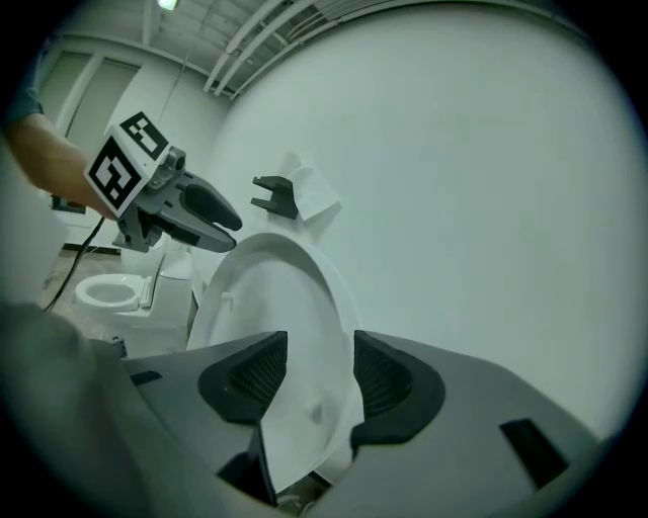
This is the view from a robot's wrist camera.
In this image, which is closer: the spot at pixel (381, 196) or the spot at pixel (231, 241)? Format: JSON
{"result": "spot at pixel (231, 241)"}
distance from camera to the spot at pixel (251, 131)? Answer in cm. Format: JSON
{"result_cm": 75.5}
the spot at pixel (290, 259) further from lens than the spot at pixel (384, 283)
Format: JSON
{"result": false}
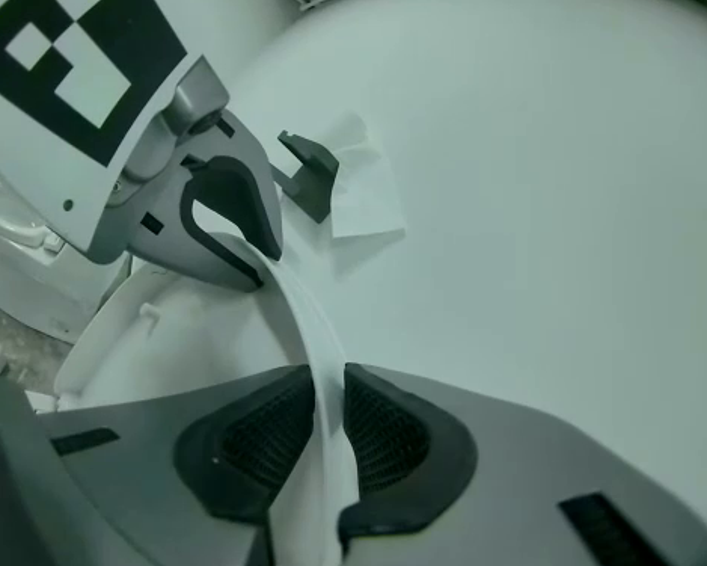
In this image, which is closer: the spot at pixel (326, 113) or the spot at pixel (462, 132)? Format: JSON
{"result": "spot at pixel (462, 132)"}
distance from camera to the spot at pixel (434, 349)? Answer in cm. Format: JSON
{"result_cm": 25.1}
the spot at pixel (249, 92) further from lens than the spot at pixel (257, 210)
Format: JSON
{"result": true}
